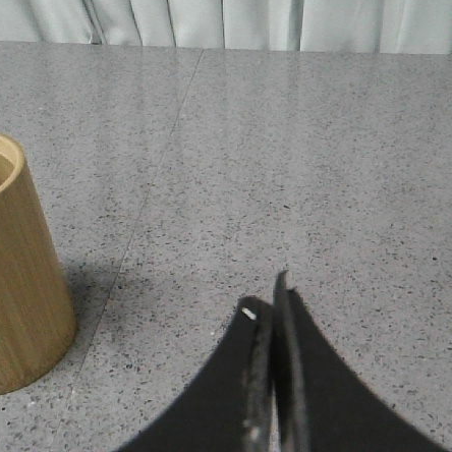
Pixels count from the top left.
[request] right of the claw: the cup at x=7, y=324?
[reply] no
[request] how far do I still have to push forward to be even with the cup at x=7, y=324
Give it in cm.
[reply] 12.6 centimeters.
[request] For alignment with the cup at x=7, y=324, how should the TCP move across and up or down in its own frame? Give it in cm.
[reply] Left by 13.7 centimeters, then down by 8.5 centimeters.
